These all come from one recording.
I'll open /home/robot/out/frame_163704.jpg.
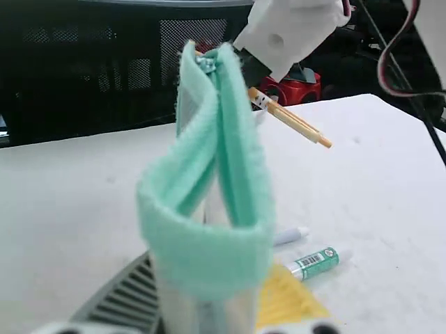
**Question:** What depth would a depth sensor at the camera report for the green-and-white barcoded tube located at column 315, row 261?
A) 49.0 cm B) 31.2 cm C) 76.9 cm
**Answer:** B)

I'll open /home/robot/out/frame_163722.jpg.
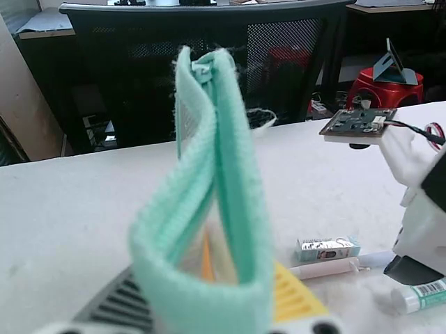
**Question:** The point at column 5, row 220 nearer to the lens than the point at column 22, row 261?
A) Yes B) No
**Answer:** B)

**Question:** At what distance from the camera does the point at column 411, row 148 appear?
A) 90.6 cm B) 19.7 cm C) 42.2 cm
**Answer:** B)

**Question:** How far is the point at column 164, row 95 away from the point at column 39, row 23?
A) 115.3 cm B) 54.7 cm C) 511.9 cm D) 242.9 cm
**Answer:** A)

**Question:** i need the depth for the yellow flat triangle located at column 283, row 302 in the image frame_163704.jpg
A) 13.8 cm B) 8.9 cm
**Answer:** A)

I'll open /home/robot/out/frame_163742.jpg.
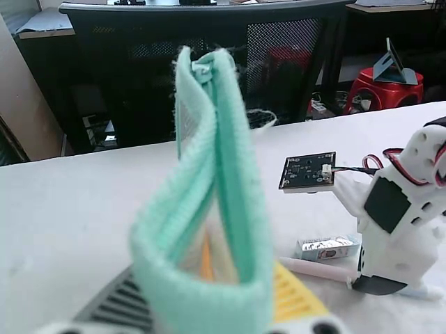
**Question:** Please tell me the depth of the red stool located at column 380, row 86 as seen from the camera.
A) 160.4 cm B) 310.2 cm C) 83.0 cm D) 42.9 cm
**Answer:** A)

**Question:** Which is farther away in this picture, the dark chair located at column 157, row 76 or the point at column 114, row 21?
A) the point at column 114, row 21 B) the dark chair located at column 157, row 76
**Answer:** B)

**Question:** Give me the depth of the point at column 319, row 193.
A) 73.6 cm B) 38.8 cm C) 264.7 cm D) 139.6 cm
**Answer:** B)

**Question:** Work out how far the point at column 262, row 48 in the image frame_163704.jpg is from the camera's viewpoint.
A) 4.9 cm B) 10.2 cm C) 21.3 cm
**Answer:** C)

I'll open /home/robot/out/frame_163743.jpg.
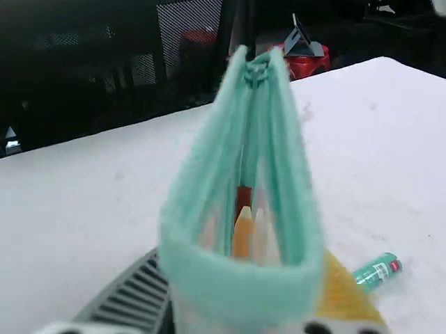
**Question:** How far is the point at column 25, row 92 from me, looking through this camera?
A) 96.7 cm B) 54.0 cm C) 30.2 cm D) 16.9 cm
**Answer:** B)

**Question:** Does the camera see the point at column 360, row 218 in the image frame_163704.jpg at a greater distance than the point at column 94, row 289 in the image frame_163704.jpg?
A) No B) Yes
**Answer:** B)

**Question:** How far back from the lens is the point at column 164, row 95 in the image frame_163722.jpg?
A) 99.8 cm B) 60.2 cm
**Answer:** B)

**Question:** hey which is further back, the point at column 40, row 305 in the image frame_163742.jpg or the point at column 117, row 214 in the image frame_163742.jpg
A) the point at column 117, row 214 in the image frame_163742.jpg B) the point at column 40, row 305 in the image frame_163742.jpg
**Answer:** A)

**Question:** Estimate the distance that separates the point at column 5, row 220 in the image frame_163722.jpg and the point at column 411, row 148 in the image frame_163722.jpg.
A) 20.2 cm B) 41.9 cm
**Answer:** B)

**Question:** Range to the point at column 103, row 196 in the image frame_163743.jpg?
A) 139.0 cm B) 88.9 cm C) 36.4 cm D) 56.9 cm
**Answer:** C)

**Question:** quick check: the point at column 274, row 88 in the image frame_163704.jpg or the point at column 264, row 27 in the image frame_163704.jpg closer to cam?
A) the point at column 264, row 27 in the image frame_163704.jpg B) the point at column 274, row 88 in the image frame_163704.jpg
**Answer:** A)

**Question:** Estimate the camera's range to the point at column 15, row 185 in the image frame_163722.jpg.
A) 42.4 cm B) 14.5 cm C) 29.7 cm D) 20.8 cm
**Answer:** A)

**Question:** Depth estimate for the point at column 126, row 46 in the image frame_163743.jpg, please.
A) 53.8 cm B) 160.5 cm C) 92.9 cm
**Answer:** A)

